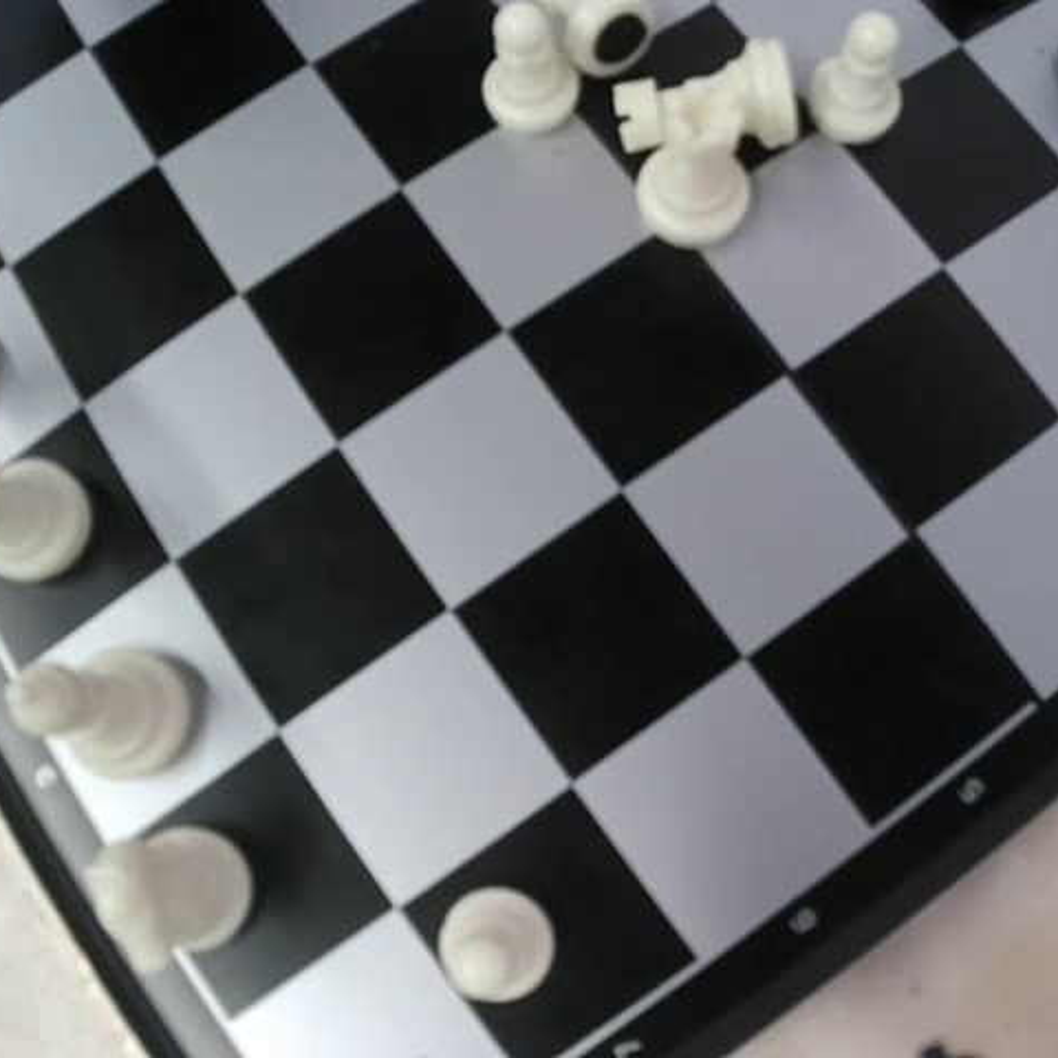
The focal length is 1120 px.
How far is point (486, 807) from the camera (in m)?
0.161
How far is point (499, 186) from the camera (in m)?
0.180
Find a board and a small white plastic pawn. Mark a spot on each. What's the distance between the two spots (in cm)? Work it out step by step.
Board: at (613, 574), depth ≈ 16.8 cm
Small white plastic pawn: at (858, 98), depth ≈ 17.5 cm
Offset in the image plane ≈ 8.6 cm
Depth offset = 17.5 - 16.8 = 0.7 cm
Total distance = √(offset in the image plane² + depth offset²) = √(8.6² + 0.7²) = 8.6 cm
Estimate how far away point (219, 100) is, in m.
0.182
